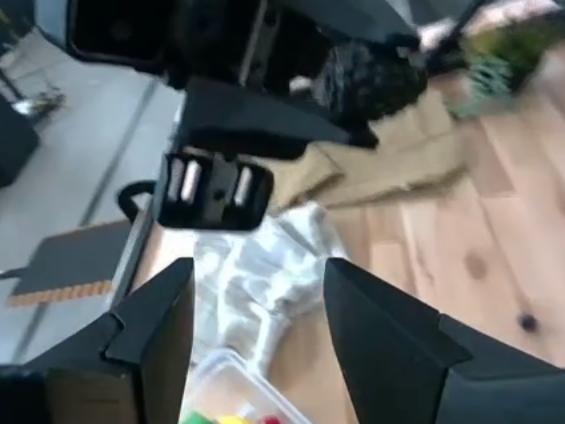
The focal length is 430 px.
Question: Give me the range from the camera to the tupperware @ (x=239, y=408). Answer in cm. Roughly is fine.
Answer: 48 centimetres, roughly.

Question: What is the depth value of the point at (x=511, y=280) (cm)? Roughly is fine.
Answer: 49 centimetres.

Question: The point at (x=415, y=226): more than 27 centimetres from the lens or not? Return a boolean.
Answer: True

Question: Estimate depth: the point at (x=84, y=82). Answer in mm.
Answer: 4910 millimetres.

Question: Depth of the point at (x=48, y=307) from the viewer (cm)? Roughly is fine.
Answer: 228 centimetres from the camera.

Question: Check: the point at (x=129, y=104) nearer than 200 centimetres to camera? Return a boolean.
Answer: False

